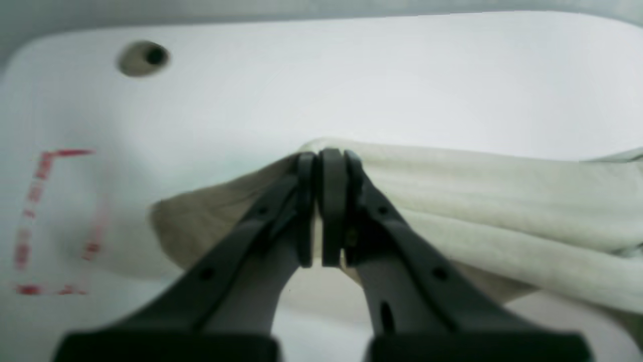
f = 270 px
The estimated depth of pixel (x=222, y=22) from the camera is 44.6 cm.
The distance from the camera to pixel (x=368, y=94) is 34.5 cm.
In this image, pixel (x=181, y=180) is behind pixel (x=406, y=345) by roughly 24.6 cm.
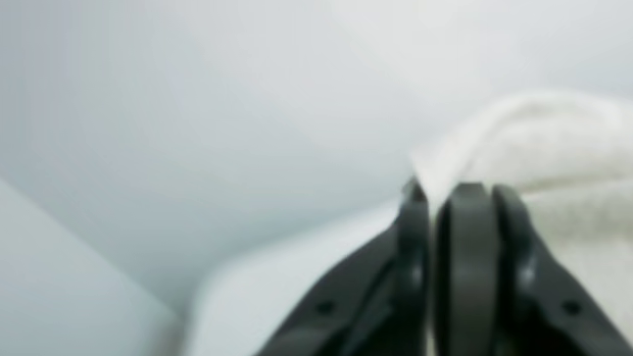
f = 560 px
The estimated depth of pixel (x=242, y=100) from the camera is 57.3 cm.
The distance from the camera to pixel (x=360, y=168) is 59.4 cm.
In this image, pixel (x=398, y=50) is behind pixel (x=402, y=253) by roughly 41.9 cm.
